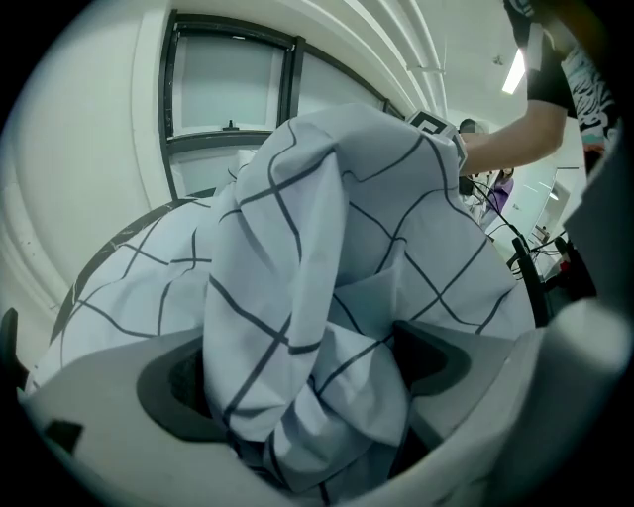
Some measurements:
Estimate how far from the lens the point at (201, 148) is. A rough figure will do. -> 0.68m
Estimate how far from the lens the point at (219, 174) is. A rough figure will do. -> 0.89m
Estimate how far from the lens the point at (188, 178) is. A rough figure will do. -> 0.75m
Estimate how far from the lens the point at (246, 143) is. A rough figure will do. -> 0.86m
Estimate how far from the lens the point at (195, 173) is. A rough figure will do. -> 0.77m
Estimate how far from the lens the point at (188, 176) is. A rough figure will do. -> 0.75m
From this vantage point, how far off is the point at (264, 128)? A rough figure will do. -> 0.91m
